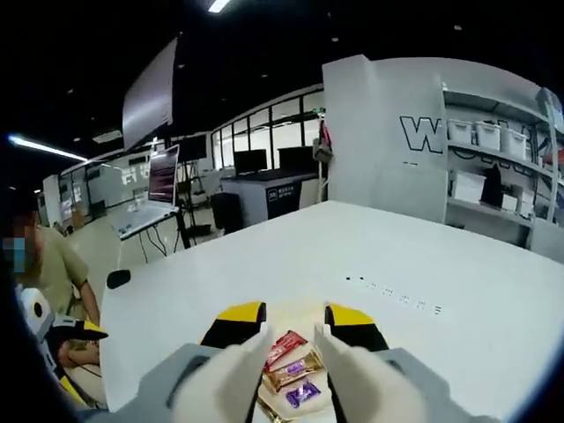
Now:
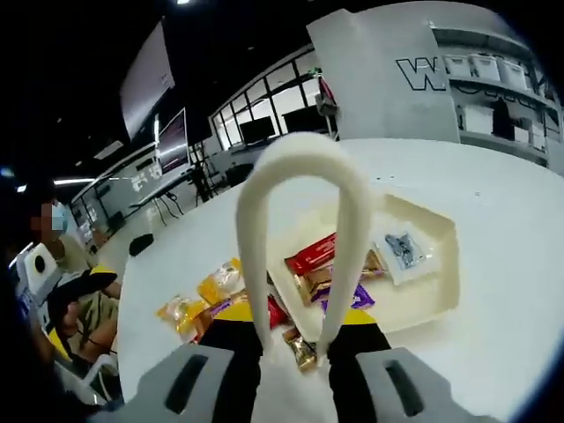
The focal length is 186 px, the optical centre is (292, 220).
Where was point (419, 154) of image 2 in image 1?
[398, 242]
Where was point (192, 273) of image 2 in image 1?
[168, 340]
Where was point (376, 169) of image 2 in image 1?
[350, 260]
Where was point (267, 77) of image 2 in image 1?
[272, 107]
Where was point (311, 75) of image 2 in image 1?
[315, 113]
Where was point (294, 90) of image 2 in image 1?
[295, 126]
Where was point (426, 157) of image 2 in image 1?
[404, 247]
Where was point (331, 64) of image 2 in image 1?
[336, 109]
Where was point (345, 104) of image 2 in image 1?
[340, 153]
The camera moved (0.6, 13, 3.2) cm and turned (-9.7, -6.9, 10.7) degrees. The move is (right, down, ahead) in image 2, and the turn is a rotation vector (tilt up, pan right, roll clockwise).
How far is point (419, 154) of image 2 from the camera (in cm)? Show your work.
Same point in image 1: (398, 242)
Lens distortion: too large to triangulate
Estimated depth: about 49.5 cm
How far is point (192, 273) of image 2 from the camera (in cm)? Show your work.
Same point in image 1: (168, 340)
Lens distortion: too large to triangulate
Estimated depth: about 26.4 cm
